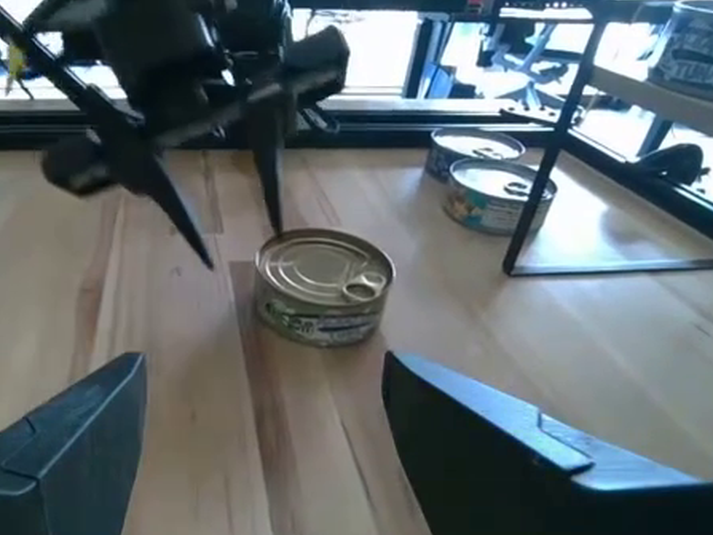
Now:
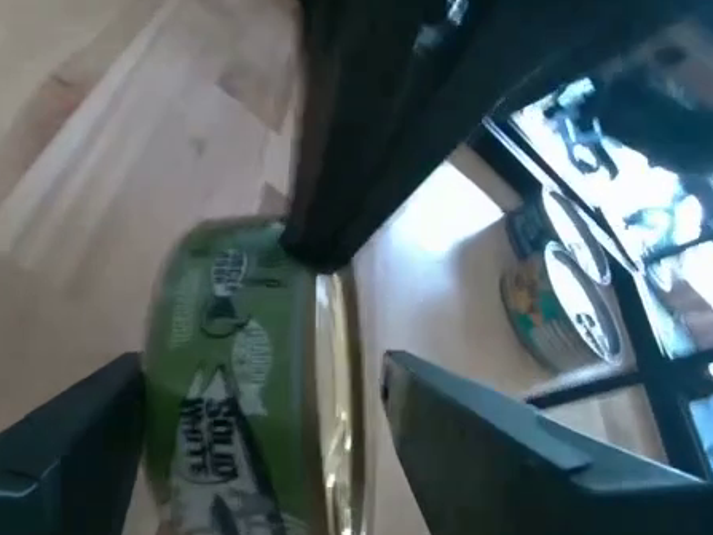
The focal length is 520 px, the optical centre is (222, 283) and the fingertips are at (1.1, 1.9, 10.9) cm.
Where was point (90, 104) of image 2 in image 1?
[107, 289]
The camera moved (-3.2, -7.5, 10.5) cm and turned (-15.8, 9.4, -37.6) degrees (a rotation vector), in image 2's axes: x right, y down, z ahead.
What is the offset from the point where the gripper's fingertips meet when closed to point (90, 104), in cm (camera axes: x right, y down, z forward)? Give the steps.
Match in image 1: (107, 289)
Lens distortion: small
Corrected for the turn = (107, 289) rotated by (15.8, -9.4, 37.6) degrees = (82, 39)
Shift in y = 39 − 104 = -65 px
Pixels from centre = 39 − 283 = -244 px
Depth = (focal length × move down − pixels from centre × move ahead) / shift = (520 × (-7.5) − (-244) × 10.5) / (-65) = (-3900 − (-2562)) / (-65) = -1338 / (-65) = 20.6 cm
Right of the camera = (x − centre x) × depth / focal length = (90 − 222) × 20.6 / 520 = -5.2 cm
Down from the camera = (y − centre y) × depth / focal length = (104 − 283) × 20.6 / 520 = -7.1 cm
Offset = (right, down, depth) − fingertips = (-5.2, -7.1, 20.6) − (1.1, 1.9, 10.9) = (-6.3, -9.0, 9.7) cm
Between the fingers? no
